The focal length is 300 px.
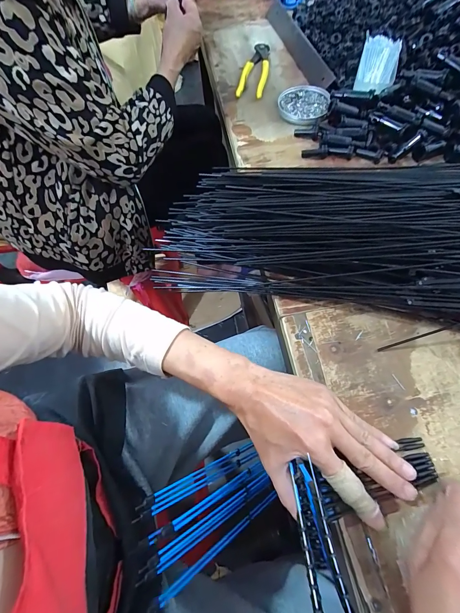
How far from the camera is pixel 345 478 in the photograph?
0.247 metres

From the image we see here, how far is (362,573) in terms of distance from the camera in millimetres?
246

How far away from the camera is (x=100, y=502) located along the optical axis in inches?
14.46

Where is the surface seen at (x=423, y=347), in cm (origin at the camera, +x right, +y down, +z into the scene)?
(21.4, 4.6, 32.6)

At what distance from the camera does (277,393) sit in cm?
28.5

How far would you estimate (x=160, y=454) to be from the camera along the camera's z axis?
0.402 meters

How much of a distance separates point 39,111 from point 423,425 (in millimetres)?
609

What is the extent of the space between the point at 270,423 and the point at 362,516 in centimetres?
10.4

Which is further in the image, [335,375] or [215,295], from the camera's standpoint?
[215,295]

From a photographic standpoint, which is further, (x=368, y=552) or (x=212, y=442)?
(x=212, y=442)

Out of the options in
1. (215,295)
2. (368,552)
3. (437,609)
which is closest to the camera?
(437,609)

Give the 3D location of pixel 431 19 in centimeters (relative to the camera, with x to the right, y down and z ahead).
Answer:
(33.4, -47.6, 49.1)

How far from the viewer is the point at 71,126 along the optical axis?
434 millimetres

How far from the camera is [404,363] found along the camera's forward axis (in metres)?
0.319

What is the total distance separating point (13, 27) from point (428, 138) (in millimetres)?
564

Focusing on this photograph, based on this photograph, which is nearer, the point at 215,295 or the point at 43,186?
the point at 43,186

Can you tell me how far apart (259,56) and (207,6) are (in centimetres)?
26.2

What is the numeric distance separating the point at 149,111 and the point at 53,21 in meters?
0.162

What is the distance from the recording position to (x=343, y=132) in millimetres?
457

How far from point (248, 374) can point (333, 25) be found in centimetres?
69.3

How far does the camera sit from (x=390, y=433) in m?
0.291

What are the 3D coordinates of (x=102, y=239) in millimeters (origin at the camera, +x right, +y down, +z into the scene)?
(-266, -141, 619)

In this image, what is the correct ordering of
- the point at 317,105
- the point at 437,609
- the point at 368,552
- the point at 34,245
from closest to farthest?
the point at 437,609 < the point at 368,552 < the point at 317,105 < the point at 34,245
